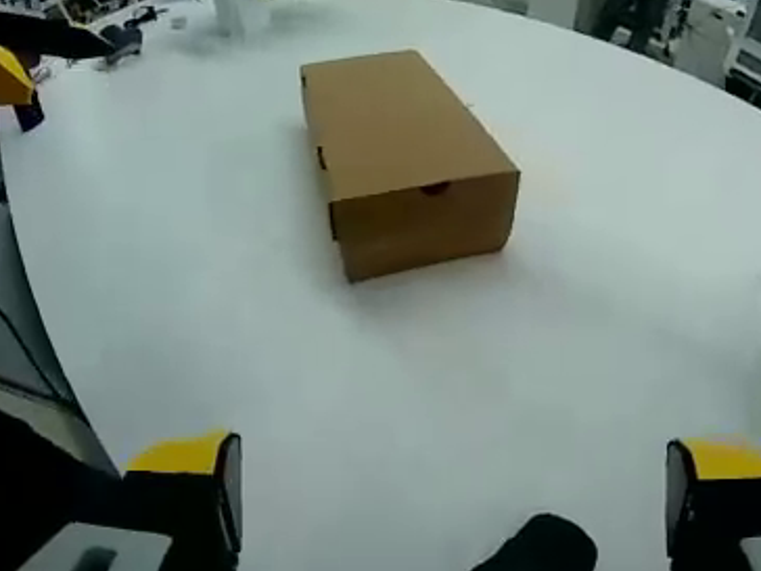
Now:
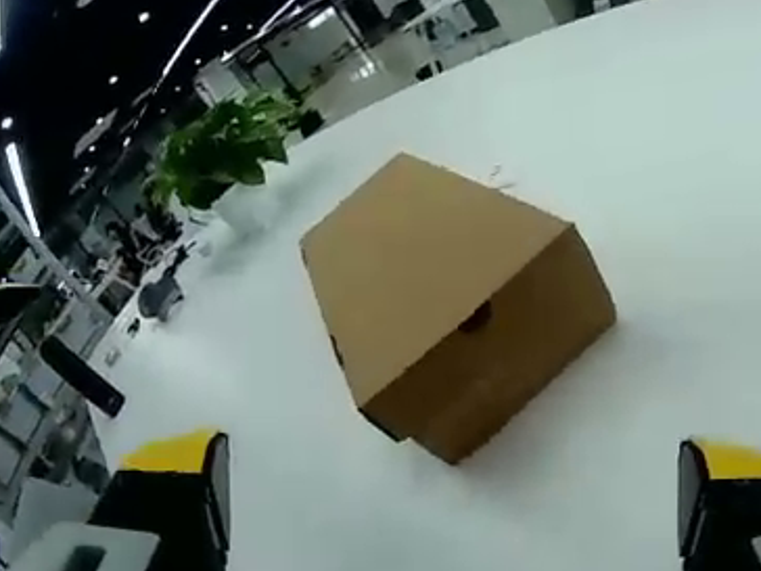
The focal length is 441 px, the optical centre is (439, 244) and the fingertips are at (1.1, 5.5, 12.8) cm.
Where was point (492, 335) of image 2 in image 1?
[436, 206]
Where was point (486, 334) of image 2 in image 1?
[434, 202]
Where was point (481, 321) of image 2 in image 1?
[436, 192]
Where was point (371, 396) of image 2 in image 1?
[342, 198]
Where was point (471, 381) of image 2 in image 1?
[407, 228]
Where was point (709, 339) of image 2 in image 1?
[559, 296]
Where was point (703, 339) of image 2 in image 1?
[555, 294]
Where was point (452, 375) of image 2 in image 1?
[396, 215]
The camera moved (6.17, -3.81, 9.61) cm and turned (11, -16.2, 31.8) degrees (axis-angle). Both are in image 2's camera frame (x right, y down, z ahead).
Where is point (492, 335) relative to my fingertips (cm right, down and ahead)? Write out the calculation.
In image 1: (436, 206)
Lens distortion: small
Corrected for the turn = (436, 206) rotated by (-11, 16.2, -31.8) degrees = (561, 260)
Parallax in y = 260 − 335 = -75 px
Pixels from centre = 260 − 244 = 16 px
Depth = (focal length × move down − pixels from centre × move ahead) / parallax = (441 × (-3.81) − 16 × 9.61) / (-75) = (-1680.21 − 153.76) / (-75) = -1833.97 / (-75) = 24.5 cm
Right of the camera = (x − centre x) × depth / focal length = (492 − 439) × 24.5 / 441 = 2.9 cm
Down from the camera = (y − centre y) × depth / focal length = (335 − 244) × 24.5 / 441 = 5.1 cm
Offset = (right, down, depth) − fingertips = (2.9, 5.1, 24.5) − (1.1, 5.5, 12.8) = (1.8, -0.4, 11.7) cm
If I closed now, would that point be between the fingertips? no
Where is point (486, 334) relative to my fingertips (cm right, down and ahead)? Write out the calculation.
In image 1: (434, 202)
Lens distortion: small
Corrected for the turn = (434, 202) rotated by (-11, 16.2, -31.8) degrees = (557, 258)
Parallax in y = 258 − 334 = -76 px
Pixels from centre = 258 − 244 = 14 px
Depth = (focal length × move down − pixels from centre × move ahead) / parallax = (441 × (-3.81) − 14 × 9.61) / (-76) = (-1680.21 − 134.54) / (-76) = -1814.75 / (-76) = 23.9 cm
Right of the camera = (x − centre x) × depth / focal length = (486 − 439) × 23.9 / 441 = 2.5 cm
Down from the camera = (y − centre y) × depth / focal length = (334 − 244) × 23.9 / 441 = 4.9 cm
Offset = (right, down, depth) − fingertips = (2.5, 4.9, 23.9) − (1.1, 5.5, 12.8) = (1.4, -0.6, 11.1) cm
If I closed now, would that point be between the fingertips? no
